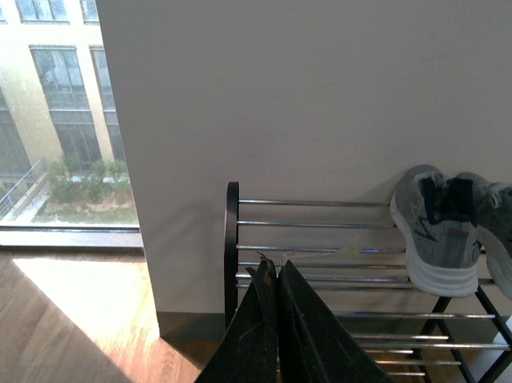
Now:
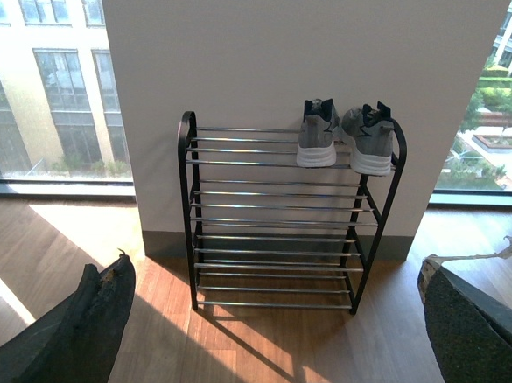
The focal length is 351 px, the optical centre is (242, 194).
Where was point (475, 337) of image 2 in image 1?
on the gripper
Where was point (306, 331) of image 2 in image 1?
hidden
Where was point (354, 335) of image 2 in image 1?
hidden
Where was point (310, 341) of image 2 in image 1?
hidden
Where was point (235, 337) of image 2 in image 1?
hidden
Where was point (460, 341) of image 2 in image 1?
on the gripper
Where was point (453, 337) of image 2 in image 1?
on the gripper
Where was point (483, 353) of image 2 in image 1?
on the gripper
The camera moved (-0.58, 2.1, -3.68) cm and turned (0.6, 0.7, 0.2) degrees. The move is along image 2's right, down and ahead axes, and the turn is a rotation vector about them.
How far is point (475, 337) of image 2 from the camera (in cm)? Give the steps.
Same point in image 1: it moves with the camera, so can't triangulate
Estimated depth: about 7.7 cm
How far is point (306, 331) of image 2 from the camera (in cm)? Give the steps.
Same point in image 1: hidden, so can't triangulate
Estimated depth: about 91.3 cm
